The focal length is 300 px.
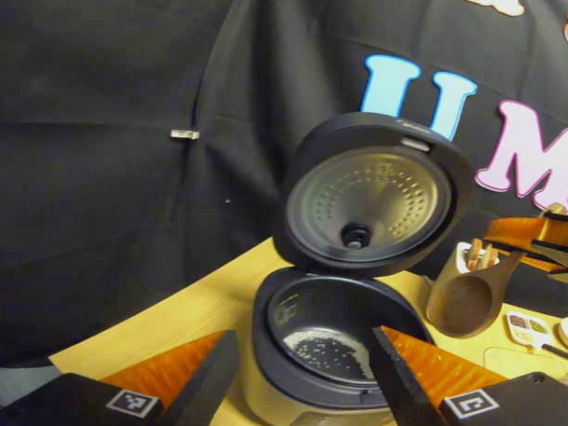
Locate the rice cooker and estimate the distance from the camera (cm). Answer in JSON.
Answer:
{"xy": [314, 406], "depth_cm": 21.1}

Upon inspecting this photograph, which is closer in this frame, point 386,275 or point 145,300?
point 386,275

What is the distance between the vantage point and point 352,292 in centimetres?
40.9

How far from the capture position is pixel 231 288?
1.840 ft

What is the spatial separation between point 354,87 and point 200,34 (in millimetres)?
528

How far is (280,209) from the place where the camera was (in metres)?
0.355

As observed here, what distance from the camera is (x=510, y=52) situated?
0.546m

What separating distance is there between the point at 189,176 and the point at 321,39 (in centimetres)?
66.4

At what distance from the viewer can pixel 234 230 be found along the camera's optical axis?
1.011 metres

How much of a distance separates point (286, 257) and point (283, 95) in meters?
0.641

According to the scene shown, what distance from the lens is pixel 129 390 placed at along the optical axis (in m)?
0.080

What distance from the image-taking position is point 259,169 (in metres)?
0.929

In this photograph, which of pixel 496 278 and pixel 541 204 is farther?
pixel 541 204

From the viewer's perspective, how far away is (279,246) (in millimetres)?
390

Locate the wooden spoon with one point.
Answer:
[468,299]

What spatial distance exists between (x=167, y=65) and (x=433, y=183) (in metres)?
0.802

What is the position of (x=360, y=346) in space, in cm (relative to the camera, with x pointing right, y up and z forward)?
(11.5, -24.0, 41.4)

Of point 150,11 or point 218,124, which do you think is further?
point 218,124

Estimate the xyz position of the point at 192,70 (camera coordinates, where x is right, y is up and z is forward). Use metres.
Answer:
(-0.300, 0.504, 0.811)
